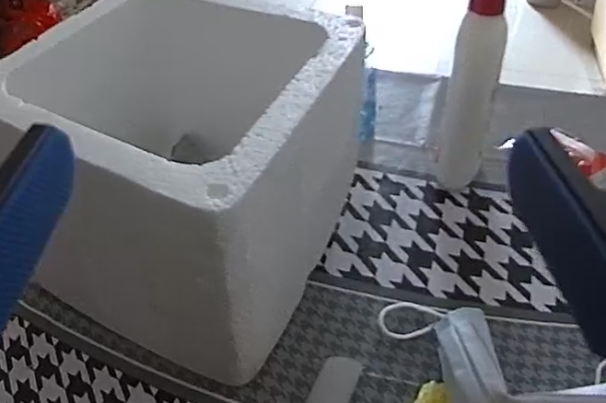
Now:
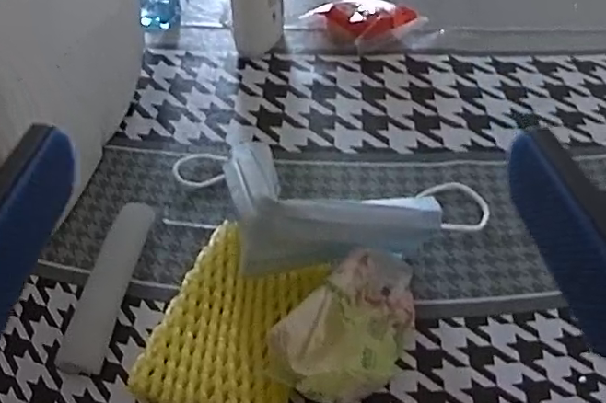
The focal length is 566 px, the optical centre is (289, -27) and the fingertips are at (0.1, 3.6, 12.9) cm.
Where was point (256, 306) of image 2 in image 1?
out of view
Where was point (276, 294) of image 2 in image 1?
out of view
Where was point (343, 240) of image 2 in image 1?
out of view
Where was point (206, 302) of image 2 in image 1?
out of view
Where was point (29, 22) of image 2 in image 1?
[279, 199]
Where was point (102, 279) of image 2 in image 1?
out of view
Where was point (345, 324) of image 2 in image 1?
out of view
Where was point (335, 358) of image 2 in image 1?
out of view
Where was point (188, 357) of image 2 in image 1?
out of view
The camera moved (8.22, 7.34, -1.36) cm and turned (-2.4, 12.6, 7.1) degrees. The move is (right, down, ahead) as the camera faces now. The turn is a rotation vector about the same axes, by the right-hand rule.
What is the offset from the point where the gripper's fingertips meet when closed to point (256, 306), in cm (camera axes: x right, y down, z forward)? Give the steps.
Same point in image 1: out of view, so can't triangulate
Depth ≈ 22.7 cm
Right of the camera ≈ -1.5 cm
Down from the camera ≈ 15.4 cm
From the fingertips = (right, down, depth) - fingertips = (-1.5, 15.4, 22.7) - (0.1, 3.6, 12.9) = (-1.6, 11.8, 9.8) cm
Is that point where the fingertips would close? no
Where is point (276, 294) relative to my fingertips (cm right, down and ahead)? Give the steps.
Same point in image 1: out of view, so can't triangulate
Depth ≈ 23.3 cm
Right of the camera ≈ -0.6 cm
Down from the camera ≈ 15.0 cm
From the fingertips = (right, down, depth) - fingertips = (-0.6, 15.0, 23.3) - (0.1, 3.6, 12.9) = (-0.7, 11.4, 10.4) cm
Is that point where the fingertips would close? no
